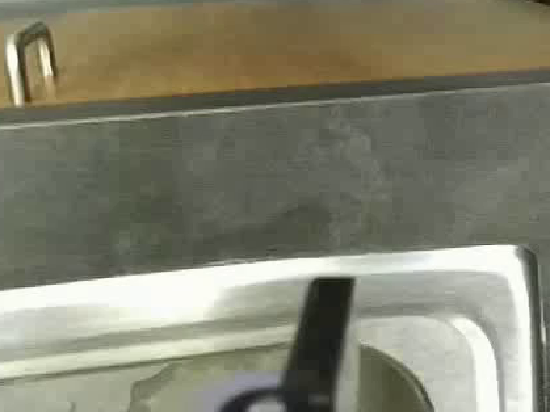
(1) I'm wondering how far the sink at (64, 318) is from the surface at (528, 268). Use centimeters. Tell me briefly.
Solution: ~17.1 cm
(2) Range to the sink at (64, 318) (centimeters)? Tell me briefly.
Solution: Roughly 35.9 cm from the viewpoint.
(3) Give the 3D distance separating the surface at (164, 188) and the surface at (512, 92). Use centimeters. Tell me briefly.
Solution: approx 13.0 cm
